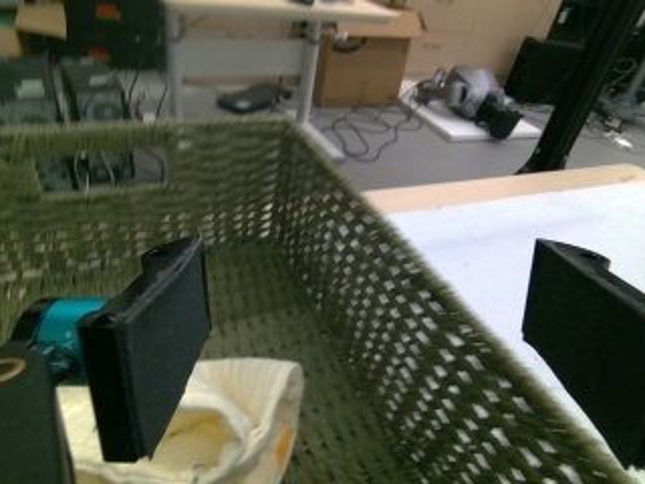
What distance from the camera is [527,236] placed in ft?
1.56

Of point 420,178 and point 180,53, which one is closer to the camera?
point 180,53

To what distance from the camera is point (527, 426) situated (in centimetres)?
16.8

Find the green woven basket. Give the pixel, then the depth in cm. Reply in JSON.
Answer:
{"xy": [381, 333], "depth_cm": 24.9}

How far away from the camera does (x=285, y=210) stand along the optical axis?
1.165 feet

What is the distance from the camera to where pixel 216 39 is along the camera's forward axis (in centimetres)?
171.3

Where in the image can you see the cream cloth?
[230,418]

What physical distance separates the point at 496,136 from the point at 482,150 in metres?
0.17

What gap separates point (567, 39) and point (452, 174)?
6.443 feet

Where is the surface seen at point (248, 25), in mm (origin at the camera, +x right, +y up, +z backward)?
(-377, 1109, -2233)

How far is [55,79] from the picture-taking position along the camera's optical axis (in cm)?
143.6

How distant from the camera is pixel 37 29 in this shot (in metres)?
1.97

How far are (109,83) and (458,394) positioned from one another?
1581 mm

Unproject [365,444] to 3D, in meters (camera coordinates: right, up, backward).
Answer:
(0.025, -0.118, -0.255)

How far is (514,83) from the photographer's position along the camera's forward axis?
3.06m

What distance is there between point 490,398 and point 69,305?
0.16m

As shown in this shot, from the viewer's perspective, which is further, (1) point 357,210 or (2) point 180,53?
(2) point 180,53

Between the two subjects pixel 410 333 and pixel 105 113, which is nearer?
pixel 410 333

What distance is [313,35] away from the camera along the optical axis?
6.028ft
